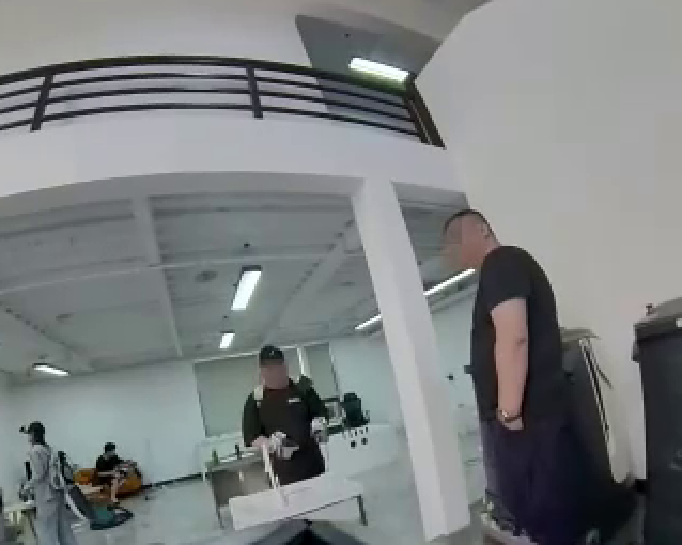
1. Which is further off, pixel (497, 272) or pixel (52, 227)? Reply in plain English.
That's pixel (52, 227).
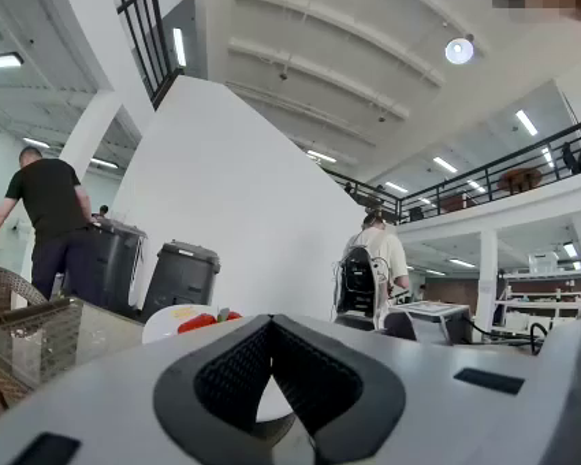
2. Which is further off, pixel (451, 211) or pixel (278, 166)? Reply in plain English.
That's pixel (451, 211).
